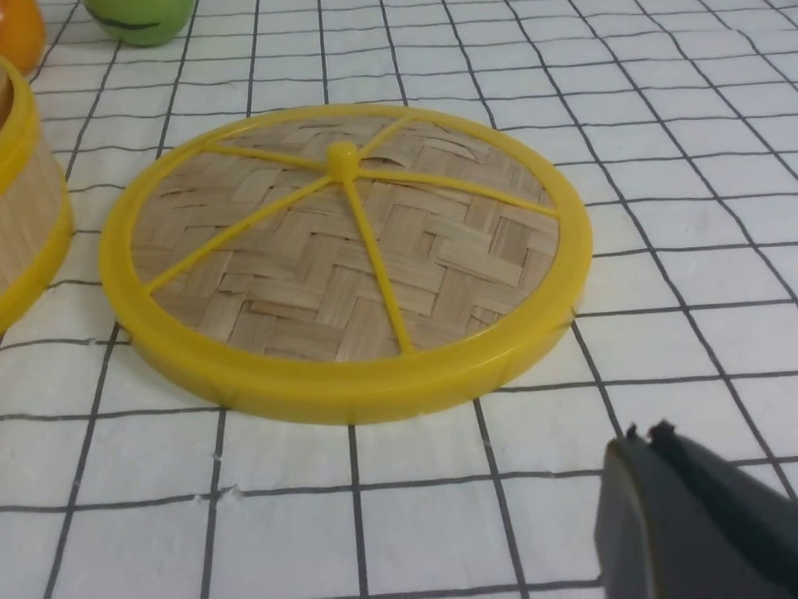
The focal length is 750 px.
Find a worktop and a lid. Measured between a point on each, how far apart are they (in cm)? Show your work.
Worktop: at (721, 165), depth ~ 40.3 cm
Lid: at (346, 249), depth ~ 30.7 cm
Difference across the image ~ 20.5 cm
Depth difference = 40.3 - 30.7 = 9.6 cm
Straight-line distance = sqrt(difference across the image**2 + depth difference**2) = sqrt(20.5**2 + 9.6**2) = 22.6 cm
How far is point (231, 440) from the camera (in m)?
0.28
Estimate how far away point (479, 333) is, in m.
0.28
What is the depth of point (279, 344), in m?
0.28
